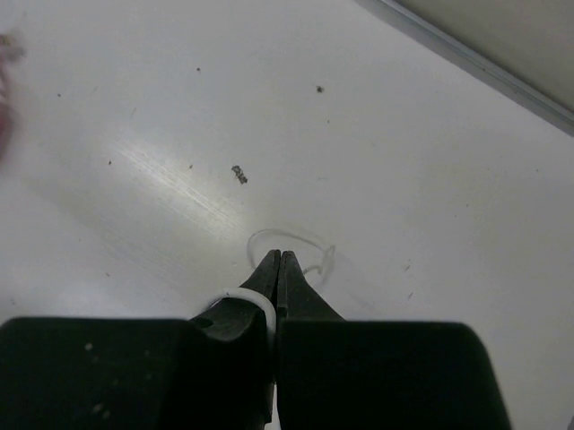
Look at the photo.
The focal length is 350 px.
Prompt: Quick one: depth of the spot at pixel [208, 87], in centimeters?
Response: 49.8 cm.

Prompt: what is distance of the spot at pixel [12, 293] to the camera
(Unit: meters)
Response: 0.456 m.

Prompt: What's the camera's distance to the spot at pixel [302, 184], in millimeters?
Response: 487 mm.

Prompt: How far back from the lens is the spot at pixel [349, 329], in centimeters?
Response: 3.3 cm.

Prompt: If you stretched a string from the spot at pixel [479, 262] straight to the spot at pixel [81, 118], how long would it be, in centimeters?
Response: 58.7 cm.

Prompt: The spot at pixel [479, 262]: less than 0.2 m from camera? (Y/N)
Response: N.

